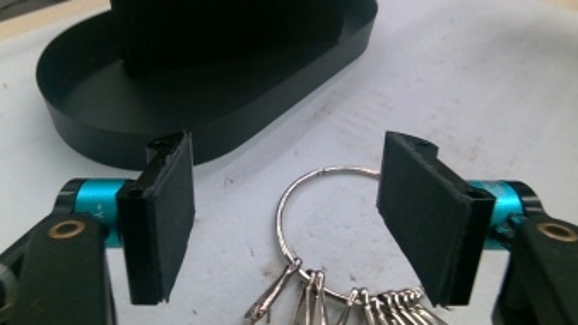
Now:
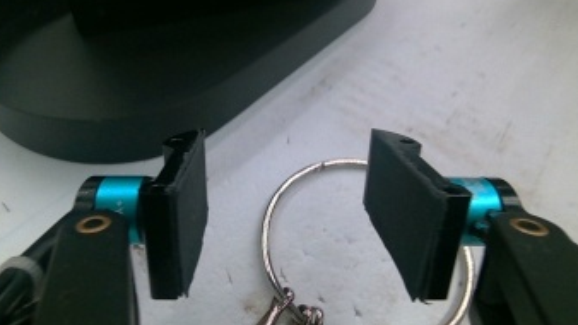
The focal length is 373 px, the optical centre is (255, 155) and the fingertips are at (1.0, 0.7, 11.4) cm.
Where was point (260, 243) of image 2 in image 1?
[275, 228]
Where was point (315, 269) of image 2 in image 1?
[318, 247]
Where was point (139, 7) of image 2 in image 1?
[175, 54]
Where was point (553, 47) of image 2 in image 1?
[520, 77]
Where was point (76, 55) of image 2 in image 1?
[125, 90]
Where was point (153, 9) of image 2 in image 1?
[185, 55]
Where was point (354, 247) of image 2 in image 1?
[350, 231]
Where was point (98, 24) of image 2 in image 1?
[143, 67]
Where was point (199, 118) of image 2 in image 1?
[224, 135]
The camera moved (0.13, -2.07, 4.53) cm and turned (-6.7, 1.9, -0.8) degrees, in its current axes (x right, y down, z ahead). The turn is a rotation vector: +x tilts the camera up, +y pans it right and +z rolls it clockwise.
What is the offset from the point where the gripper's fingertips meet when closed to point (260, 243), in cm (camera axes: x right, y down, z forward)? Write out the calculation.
Same point in image 1: (275, 228)
Lens distortion: small
With the camera's turn undone = (275, 228) rotated by (6.7, -1.9, 0.8) degrees = (262, 184)
Disparity in y = 184 − 243 = -59 px
Pixels from centre = 184 − 155 = 29 px
Depth = (focal length × move down − pixels from centre × move ahead) ÷ disparity = (373 × (-2.07) − 29 × 4.53) ÷ (-59) = (-772.11 − 131.37) ÷ (-59) = -903.48 ÷ (-59) = 15.3 cm
Right of the camera = (x − centre x) × depth ÷ focal length = (260 − 255) × 15.3 ÷ 373 = 0.2 cm
Down from the camera = (y − centre y) × depth ÷ focal length = (243 − 155) × 15.3 ÷ 373 = 3.6 cm
Offset = (right, down, depth) − fingertips = (0.2, 3.6, 15.3) − (1.0, 0.7, 11.4) = (-0.8, 2.9, 3.9) cm
Would closing now pinch that exact spot? no
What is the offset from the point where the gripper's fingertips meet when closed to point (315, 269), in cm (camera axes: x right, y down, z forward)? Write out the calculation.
Same point in image 1: (318, 247)
Lens distortion: small
With the camera's turn undone = (318, 247) rotated by (6.7, -1.9, 0.8) degrees = (303, 202)
Disparity in y = 202 − 269 = -67 px
Pixels from centre = 202 − 155 = 47 px
Depth = (focal length × move down − pixels from centre × move ahead) ÷ disparity = (373 × (-2.07) − 47 × 4.53) ÷ (-67) = (-772.11 − 212.91) ÷ (-67) = -985.02 ÷ (-67) = 14.7 cm
Right of the camera = (x − centre x) × depth ÷ focal length = (315 − 255) × 14.7 ÷ 373 = 2.4 cm
Down from the camera = (y − centre y) × depth ÷ focal length = (269 − 155) × 14.7 ÷ 373 = 4.5 cm
Offset = (right, down, depth) − fingertips = (2.4, 4.5, 14.7) − (1.0, 0.7, 11.4) = (1.4, 3.8, 3.3) cm
Would closing now pinch that exact spot? no
